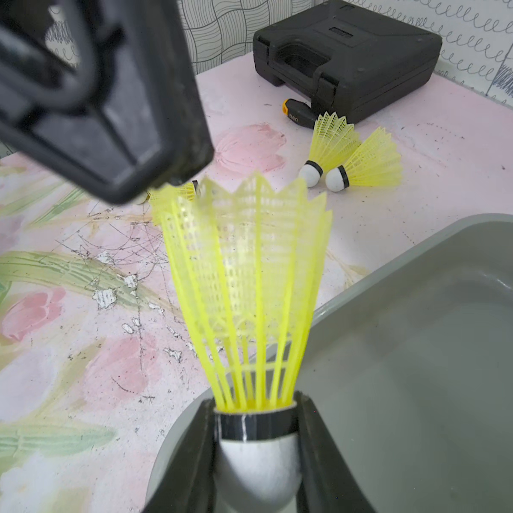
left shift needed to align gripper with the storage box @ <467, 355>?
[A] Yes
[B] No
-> B
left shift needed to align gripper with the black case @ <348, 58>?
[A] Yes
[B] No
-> B
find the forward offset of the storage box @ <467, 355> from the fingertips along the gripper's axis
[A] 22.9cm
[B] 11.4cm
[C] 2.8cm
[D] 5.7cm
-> B
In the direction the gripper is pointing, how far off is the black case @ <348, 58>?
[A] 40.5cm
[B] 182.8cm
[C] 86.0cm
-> A
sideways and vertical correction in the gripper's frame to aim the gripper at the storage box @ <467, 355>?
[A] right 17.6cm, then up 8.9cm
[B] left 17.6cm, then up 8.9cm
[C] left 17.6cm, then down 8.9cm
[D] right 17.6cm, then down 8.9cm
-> D
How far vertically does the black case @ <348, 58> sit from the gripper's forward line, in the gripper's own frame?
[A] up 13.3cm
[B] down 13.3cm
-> A
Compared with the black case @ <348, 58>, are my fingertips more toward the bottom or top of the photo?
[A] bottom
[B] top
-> A
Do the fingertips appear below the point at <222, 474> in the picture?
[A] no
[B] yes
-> A
